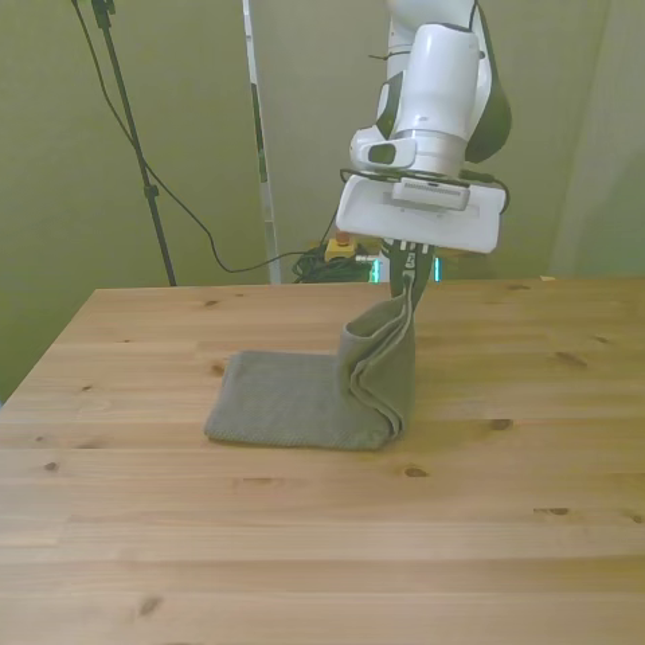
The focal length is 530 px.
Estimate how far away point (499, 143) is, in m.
0.716
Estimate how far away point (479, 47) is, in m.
0.601
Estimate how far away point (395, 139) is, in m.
0.705
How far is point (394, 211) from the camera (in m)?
0.639
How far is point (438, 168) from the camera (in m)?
0.608
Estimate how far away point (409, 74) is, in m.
0.651
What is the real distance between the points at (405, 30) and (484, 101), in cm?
20.8
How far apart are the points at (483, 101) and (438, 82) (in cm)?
13.0
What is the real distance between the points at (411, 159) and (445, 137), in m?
0.044
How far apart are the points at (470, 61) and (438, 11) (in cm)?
22.0
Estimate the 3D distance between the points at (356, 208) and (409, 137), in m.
0.102
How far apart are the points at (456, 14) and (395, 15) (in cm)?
9.1
